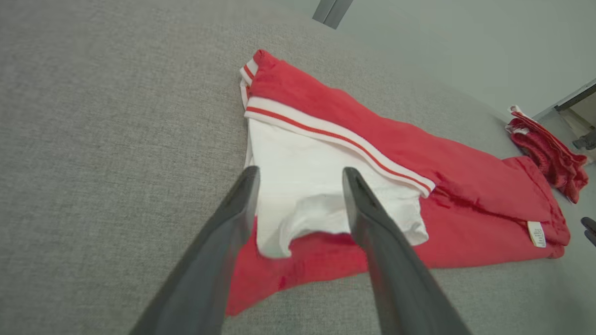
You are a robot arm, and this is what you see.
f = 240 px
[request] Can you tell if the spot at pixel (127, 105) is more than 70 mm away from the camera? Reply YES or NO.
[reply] YES
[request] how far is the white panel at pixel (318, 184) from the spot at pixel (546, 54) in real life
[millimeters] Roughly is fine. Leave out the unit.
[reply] 1048
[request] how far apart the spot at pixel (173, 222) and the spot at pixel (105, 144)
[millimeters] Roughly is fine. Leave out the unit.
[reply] 63
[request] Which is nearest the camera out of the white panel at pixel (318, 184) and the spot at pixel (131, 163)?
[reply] spot at pixel (131, 163)
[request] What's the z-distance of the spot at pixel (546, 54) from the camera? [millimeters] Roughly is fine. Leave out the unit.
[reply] 738
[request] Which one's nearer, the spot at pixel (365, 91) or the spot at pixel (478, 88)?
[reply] spot at pixel (365, 91)
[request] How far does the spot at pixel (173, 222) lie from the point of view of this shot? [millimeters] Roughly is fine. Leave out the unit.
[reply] 135
